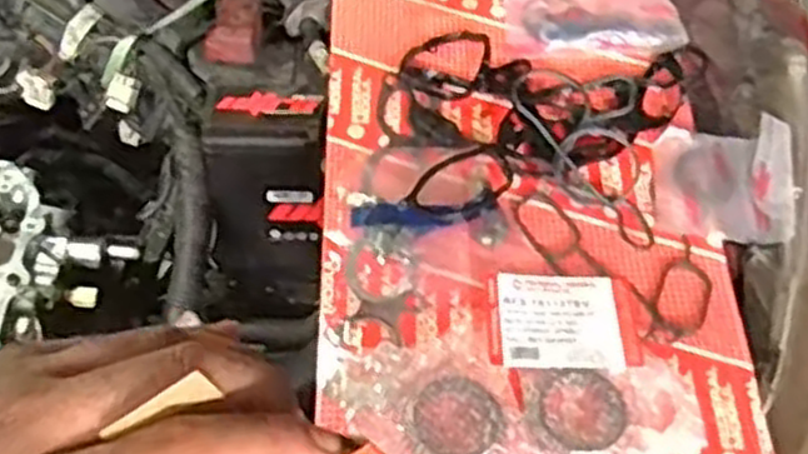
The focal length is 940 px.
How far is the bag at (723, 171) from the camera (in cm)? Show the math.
Endpoints: (652, 178), (794, 178)
True span ≈ 10.4 cm
Apparent span = 794 - 652 = 142 px
Depth = focal length * true span / apparent span = 940 * 10.4 / 142 = 68.8 cm
